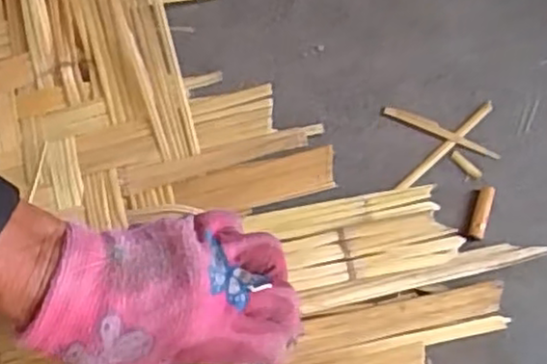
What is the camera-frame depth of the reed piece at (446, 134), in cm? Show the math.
Edges: (382, 108), (497, 155)
Real size across the line of sight ≈ 7.6 cm
Apparent size = √((497 - 382)² + (155 - 108)²) = 124 px
Focal length ≈ 690 px
Depth = focal length · real size / apparent size = 690 · 7.6 / 124 = 42.3 cm
